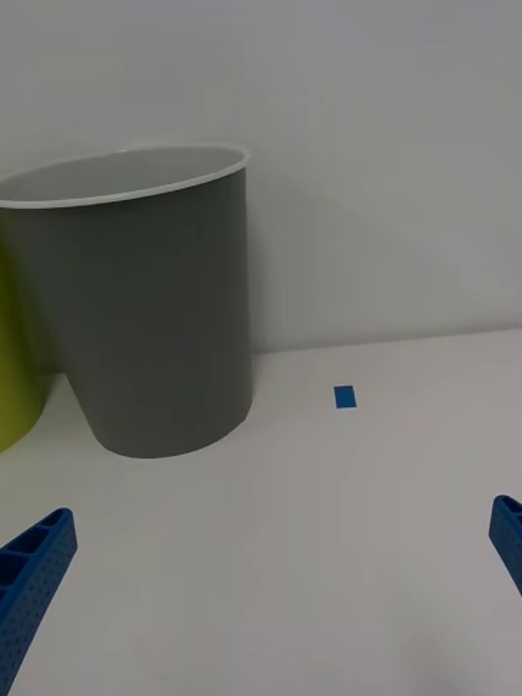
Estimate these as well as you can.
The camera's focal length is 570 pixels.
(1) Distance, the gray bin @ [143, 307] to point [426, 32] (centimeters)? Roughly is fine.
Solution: 35 cm
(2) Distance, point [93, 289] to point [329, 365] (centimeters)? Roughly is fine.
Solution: 28 cm
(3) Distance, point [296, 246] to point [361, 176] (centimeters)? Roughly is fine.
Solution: 9 cm
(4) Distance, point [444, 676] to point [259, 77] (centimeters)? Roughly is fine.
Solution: 48 cm
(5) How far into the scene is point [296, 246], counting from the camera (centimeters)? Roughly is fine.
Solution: 59 cm
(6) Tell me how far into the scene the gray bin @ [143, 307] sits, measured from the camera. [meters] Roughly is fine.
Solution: 0.41 m
